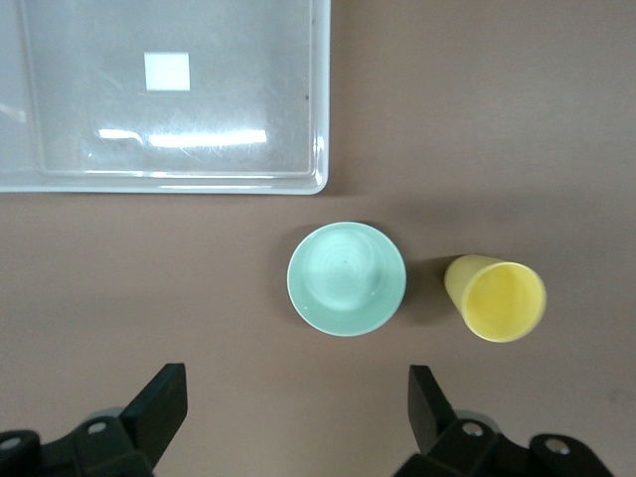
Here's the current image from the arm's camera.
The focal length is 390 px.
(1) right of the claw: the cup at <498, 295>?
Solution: Yes.
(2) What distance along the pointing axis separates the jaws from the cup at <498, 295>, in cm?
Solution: 22.9 centimeters.
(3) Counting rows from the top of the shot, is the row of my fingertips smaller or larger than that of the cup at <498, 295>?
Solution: Larger.
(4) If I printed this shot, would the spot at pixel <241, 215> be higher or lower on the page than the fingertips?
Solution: Higher.
